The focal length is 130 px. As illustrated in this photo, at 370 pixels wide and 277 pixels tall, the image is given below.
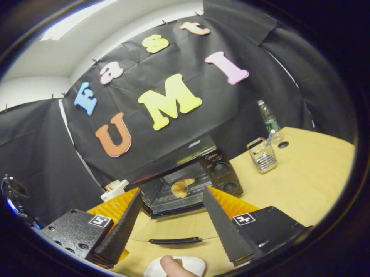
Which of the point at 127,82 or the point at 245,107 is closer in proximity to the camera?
the point at 245,107

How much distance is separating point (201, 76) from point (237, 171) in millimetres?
655

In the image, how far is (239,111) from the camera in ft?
2.19

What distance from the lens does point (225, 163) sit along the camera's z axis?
289mm

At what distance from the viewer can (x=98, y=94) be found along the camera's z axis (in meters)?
0.79

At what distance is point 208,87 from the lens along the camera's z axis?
691 mm

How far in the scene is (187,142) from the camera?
0.74 metres

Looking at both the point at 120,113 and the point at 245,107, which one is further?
the point at 120,113

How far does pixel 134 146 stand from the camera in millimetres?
787

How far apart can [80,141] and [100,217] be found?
1142mm

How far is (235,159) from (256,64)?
0.74m

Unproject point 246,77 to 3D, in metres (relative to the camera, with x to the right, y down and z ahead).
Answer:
(0.408, -0.439, 0.631)

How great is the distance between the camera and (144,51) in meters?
0.75

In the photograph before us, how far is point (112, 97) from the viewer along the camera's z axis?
788mm

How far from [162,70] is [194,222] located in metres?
0.97

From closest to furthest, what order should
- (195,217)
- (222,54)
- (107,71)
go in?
1. (195,217)
2. (222,54)
3. (107,71)

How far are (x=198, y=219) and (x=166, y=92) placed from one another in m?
0.78

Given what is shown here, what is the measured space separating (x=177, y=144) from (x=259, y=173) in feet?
1.64

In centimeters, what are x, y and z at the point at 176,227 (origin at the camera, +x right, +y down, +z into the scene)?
(-1.5, 31.7, 29.6)

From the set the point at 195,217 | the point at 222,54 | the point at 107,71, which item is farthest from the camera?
the point at 107,71

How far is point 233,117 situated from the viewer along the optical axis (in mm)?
676

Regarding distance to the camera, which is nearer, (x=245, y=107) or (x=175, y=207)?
(x=175, y=207)

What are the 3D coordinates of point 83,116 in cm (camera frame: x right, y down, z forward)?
(-89.9, -23.7, 81.8)
